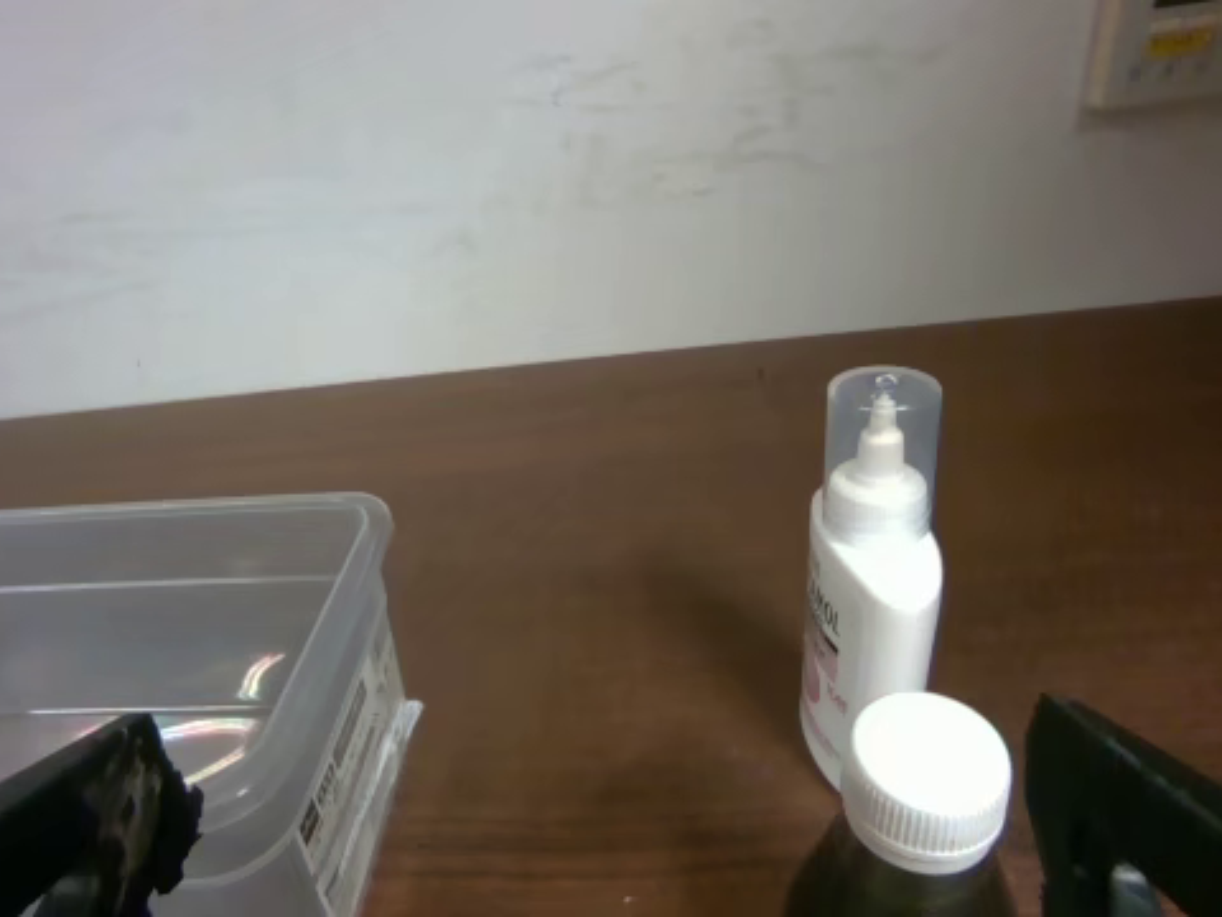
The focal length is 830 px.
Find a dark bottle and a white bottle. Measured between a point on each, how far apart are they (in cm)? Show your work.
Dark bottle: at (902, 862), depth ~ 15.4 cm
White bottle: at (871, 548), depth ~ 22.8 cm
Difference in the image plane ~ 5.5 cm
Depth difference = 22.8 - 15.4 = 7.4 cm
Total distance = sqrt(difference in the image plane**2 + depth difference**2) = sqrt(5.5**2 + 7.4**2) = 9.2 cm
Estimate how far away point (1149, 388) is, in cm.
48.5
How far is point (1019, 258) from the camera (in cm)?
58.4
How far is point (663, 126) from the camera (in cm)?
54.8
